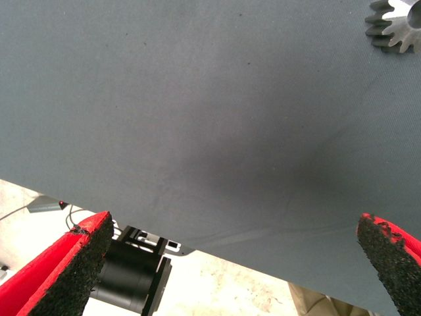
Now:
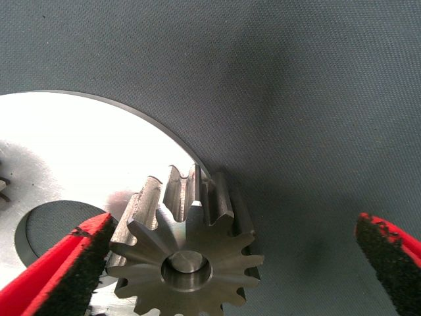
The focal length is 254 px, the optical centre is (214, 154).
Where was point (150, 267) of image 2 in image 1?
out of view
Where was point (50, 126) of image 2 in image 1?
out of view
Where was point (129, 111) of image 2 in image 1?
out of view
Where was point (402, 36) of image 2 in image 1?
out of view
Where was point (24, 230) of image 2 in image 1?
out of view
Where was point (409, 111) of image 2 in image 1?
out of view
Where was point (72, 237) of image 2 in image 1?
on the gripper
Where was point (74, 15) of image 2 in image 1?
out of view
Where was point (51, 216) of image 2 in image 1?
out of view
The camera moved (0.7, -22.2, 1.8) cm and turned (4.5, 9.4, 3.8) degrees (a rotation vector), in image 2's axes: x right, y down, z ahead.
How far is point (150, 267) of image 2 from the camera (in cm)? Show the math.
Match in image 1: out of view, so can't triangulate
Estimated depth ≈ 7.8 cm
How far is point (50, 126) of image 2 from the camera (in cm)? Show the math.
Match in image 1: out of view, so can't triangulate
Estimated depth ≈ 9.0 cm
